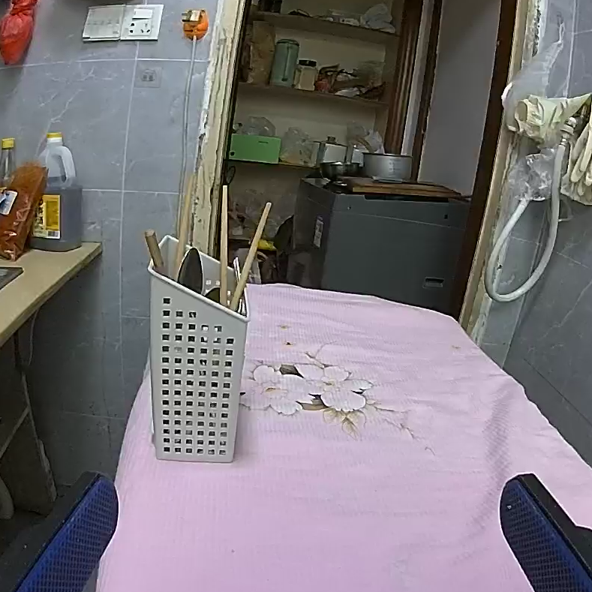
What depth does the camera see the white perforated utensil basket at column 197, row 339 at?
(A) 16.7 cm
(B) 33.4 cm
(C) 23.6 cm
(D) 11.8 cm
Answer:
(B)
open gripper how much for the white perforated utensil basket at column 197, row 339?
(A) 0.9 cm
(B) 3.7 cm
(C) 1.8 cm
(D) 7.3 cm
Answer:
(D)
